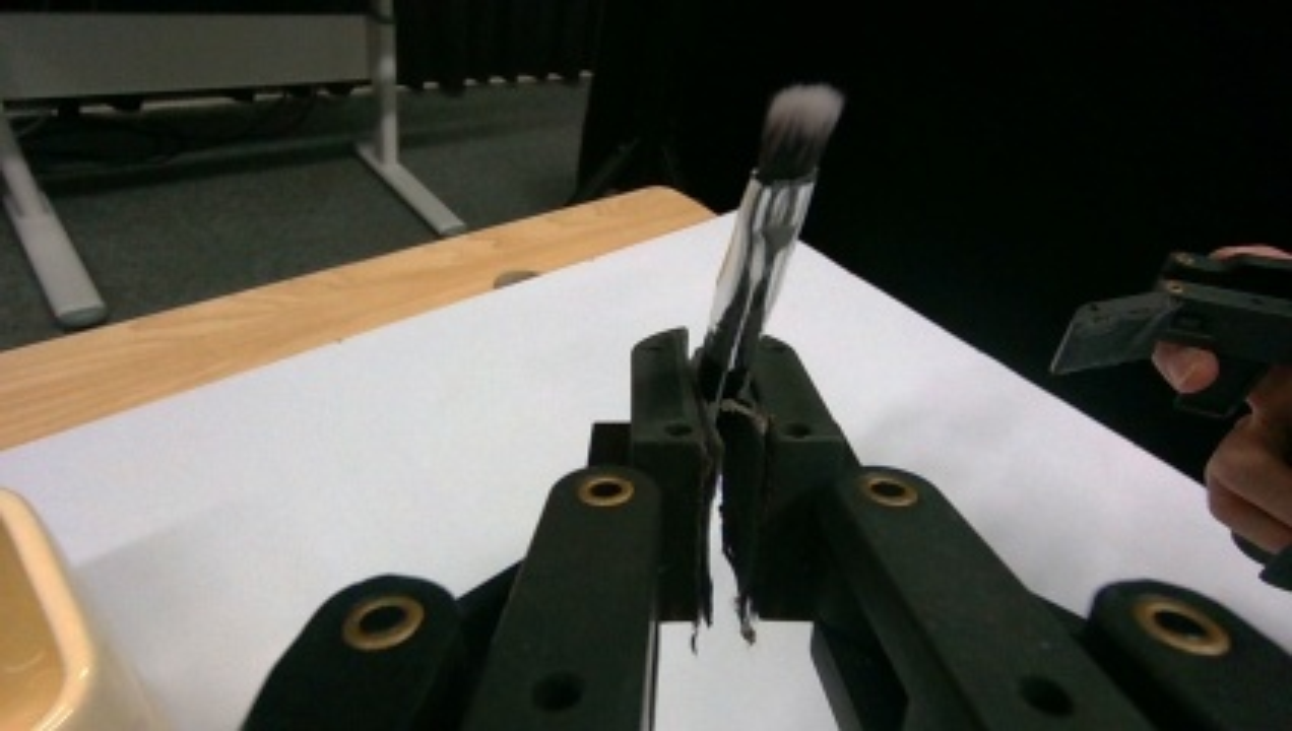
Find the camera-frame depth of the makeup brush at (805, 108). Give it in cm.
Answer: Its depth is about 6.9 cm.
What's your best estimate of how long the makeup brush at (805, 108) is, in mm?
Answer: Roughly 41 mm at its longest.
